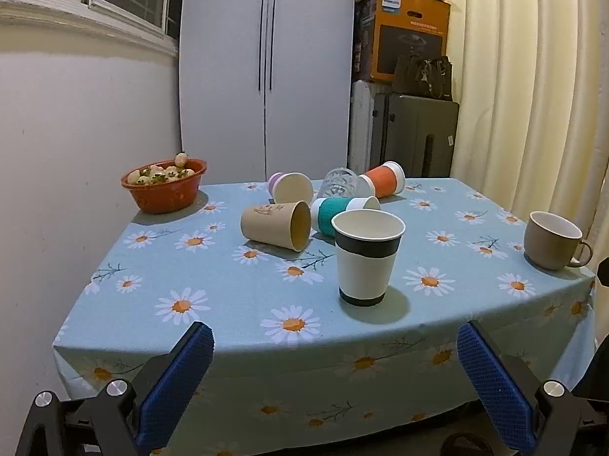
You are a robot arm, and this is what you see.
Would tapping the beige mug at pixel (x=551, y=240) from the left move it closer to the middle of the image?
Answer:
No.
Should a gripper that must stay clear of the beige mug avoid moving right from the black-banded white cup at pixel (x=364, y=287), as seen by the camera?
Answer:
Yes.
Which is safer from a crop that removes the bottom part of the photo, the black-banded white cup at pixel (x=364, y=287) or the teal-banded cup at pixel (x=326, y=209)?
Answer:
The teal-banded cup.
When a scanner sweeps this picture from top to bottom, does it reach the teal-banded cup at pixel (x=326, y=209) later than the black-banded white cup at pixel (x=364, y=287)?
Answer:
No.
